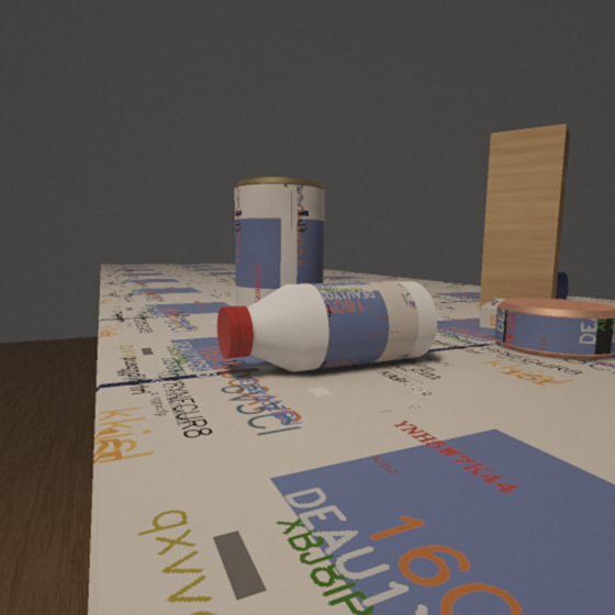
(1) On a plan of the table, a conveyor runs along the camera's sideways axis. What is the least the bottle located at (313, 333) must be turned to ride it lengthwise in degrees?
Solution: 25°
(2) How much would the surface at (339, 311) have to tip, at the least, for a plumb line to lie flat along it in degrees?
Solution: 28°
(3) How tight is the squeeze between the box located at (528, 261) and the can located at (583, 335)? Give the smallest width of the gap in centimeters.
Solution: 15.0 centimeters
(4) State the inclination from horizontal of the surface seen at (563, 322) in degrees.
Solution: 89°
